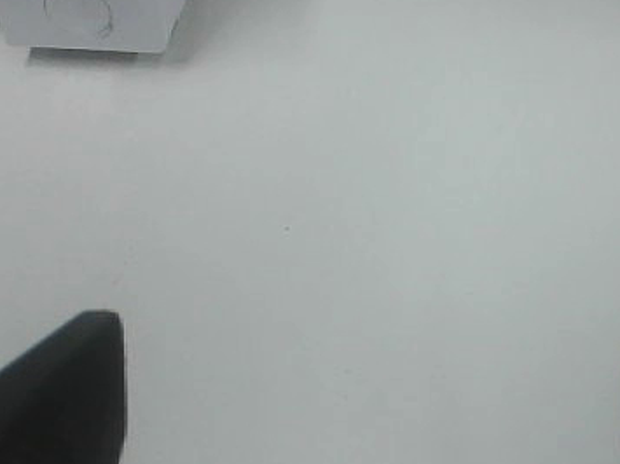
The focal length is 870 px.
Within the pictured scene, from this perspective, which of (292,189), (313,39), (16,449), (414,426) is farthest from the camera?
(313,39)

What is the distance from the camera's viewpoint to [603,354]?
395mm

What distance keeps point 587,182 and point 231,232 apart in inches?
7.54

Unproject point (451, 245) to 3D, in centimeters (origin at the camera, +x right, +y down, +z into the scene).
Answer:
(7.1, 0.7, 43.5)

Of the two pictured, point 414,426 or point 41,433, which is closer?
point 41,433

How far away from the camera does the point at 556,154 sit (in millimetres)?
474

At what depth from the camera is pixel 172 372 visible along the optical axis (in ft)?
1.29

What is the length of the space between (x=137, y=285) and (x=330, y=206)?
0.10m

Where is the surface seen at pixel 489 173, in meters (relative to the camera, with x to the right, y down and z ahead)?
(0.097, -0.031, 0.465)

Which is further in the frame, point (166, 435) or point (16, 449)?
point (166, 435)

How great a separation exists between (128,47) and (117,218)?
0.370 ft

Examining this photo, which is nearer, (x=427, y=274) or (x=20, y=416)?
(x=20, y=416)

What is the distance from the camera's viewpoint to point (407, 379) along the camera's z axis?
0.39m

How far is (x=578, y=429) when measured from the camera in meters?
0.37

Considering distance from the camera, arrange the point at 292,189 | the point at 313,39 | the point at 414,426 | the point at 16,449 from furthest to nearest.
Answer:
the point at 313,39 > the point at 292,189 > the point at 414,426 > the point at 16,449

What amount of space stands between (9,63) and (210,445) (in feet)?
0.89

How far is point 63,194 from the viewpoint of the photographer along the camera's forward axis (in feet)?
1.50

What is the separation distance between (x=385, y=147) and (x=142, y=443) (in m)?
0.20

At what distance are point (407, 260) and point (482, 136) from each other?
0.10 m

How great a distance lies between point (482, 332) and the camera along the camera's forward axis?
1.323 ft

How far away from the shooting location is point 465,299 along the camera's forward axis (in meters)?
0.41

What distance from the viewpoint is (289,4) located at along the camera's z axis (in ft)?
1.82

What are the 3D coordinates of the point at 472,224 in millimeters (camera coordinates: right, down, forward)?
(83, -4, 443)
